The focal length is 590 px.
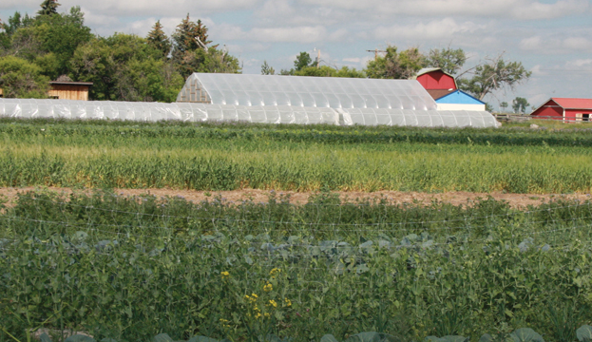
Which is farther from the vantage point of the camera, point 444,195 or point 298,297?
point 444,195

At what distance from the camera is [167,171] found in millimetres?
12624

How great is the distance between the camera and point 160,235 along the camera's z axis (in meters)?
5.55

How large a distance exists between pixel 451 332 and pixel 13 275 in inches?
132

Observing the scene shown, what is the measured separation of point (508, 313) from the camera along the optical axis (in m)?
4.48

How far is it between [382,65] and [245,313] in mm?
63224

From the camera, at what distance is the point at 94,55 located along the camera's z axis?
50012mm

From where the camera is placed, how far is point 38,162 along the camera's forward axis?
41.1 feet

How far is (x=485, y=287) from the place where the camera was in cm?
498

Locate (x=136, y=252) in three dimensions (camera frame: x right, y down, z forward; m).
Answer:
(-1.35, 0.69, 4.99)

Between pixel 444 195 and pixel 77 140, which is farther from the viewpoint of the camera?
pixel 77 140

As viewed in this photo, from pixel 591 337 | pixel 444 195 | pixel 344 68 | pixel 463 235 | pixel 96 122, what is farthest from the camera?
pixel 344 68

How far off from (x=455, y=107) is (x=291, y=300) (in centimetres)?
4776

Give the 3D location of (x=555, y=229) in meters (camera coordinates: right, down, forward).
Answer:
(3.27, 0.74, 7.37)

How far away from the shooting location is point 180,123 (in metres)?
29.1

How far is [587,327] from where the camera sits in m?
3.93

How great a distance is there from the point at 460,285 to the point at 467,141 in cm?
2211

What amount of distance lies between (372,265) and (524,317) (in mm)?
1224

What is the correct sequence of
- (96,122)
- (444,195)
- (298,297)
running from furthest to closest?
(96,122) → (444,195) → (298,297)

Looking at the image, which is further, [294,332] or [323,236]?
[323,236]

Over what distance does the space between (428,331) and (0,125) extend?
21987mm

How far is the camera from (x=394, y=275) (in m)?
5.13

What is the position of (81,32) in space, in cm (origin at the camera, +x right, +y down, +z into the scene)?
(-2021, -1301, 5614)
